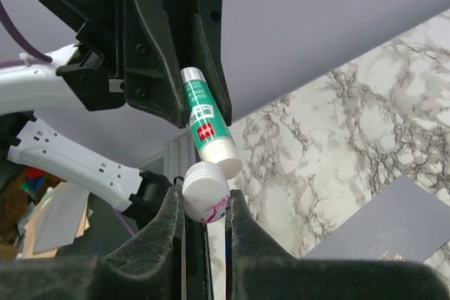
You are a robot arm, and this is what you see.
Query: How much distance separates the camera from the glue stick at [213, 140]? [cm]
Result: 16.9
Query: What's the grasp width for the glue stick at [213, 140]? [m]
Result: 0.018
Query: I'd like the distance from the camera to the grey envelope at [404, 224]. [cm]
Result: 46.2
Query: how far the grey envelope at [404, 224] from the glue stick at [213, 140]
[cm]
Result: 39.9
